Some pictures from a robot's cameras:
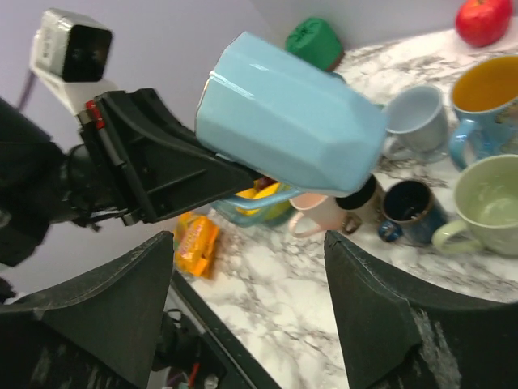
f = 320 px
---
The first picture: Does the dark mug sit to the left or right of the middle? Right.
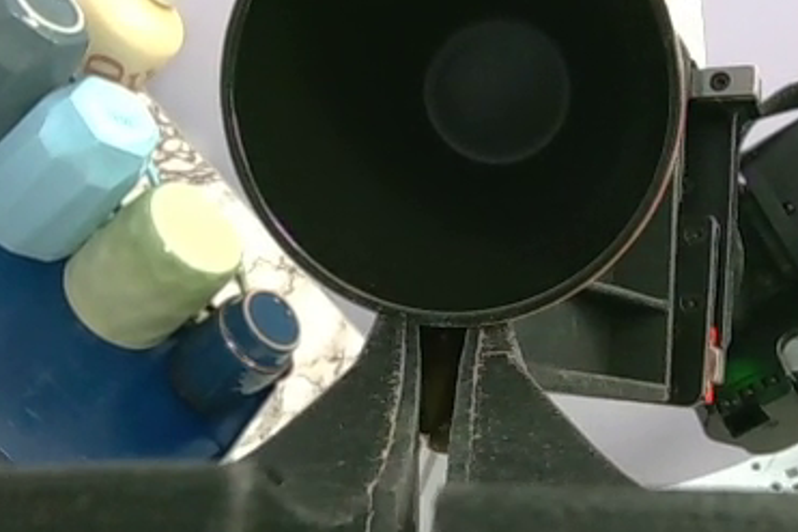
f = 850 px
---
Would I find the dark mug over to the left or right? Left.
